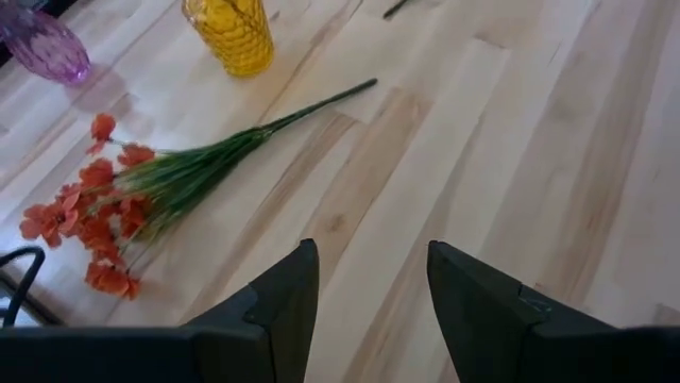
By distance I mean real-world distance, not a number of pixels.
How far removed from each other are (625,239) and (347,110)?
0.819 ft

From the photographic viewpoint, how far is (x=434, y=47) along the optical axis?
1.155ft

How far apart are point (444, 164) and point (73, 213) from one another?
0.975ft

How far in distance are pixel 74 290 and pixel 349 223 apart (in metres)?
0.241

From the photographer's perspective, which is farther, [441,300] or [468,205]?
[468,205]

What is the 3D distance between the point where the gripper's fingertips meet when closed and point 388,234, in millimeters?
172

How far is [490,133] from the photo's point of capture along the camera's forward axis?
0.305 meters

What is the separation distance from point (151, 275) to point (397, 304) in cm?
20.6

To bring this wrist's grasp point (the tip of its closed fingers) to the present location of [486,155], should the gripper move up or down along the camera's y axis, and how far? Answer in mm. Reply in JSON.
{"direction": "up", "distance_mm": 53}

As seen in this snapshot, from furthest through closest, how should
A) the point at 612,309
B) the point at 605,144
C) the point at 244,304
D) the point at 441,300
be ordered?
the point at 605,144
the point at 612,309
the point at 441,300
the point at 244,304

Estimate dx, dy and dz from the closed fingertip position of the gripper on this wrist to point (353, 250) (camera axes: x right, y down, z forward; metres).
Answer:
(-0.002, 0.026, 0.167)

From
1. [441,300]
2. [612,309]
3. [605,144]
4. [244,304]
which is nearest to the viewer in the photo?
[244,304]

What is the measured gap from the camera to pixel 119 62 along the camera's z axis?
39.9 cm

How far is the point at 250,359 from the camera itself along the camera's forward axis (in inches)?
2.01

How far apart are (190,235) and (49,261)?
133mm

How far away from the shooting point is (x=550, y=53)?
332mm

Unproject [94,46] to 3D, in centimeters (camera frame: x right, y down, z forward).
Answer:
(-30.4, -18.1, 41.6)

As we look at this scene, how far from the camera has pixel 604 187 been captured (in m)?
0.273

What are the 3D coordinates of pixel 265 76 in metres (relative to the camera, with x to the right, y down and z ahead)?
(-0.083, -0.126, 0.364)

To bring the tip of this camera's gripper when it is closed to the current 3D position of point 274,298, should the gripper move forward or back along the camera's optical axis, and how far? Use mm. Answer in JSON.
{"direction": "back", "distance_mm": 41}

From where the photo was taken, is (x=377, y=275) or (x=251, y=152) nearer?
(x=377, y=275)

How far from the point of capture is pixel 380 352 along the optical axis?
9.63 inches

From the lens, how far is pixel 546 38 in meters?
0.340

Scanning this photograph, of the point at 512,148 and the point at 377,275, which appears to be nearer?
the point at 377,275

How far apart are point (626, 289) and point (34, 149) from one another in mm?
552

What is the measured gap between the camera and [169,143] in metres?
0.342

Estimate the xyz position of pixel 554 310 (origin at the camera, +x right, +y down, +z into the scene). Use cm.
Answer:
(3.9, 2.1, 6.3)
